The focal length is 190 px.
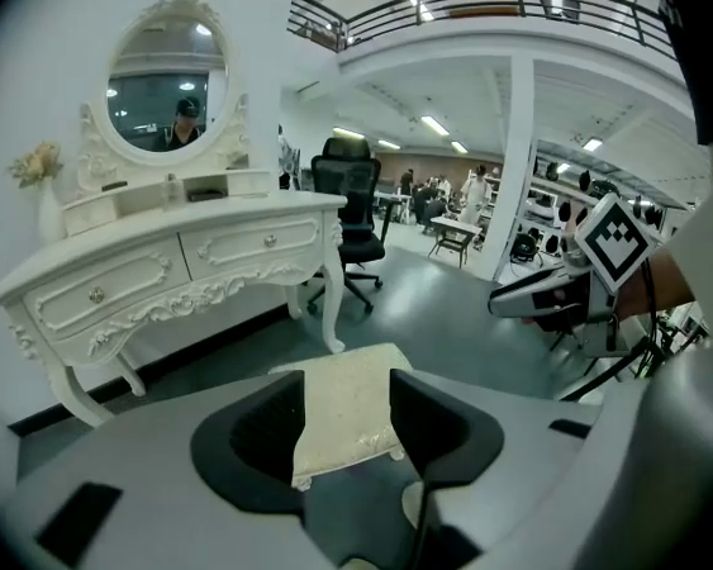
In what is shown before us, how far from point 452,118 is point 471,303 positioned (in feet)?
14.56

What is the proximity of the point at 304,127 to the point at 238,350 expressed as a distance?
171.22 inches

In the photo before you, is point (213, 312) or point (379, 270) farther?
point (379, 270)

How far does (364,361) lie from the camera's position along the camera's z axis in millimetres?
487

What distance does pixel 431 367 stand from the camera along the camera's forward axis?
966 mm

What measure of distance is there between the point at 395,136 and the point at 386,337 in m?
6.25

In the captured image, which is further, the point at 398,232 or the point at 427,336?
the point at 398,232

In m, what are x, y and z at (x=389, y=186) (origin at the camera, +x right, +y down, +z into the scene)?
(1.036, -3.036, 5.521)

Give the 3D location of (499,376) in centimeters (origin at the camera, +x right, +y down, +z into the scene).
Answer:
(81.4, 52.7, 90.6)

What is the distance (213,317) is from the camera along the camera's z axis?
828mm

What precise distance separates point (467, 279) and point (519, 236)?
0.77 m

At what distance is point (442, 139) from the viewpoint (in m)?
4.51

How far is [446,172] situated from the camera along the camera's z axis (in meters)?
5.17

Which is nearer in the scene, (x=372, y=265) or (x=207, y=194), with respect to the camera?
(x=207, y=194)

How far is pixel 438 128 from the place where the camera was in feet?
11.55

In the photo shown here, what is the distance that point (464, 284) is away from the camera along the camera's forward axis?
72.53 inches

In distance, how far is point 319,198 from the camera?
0.55 meters

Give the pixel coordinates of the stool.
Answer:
(351, 417)
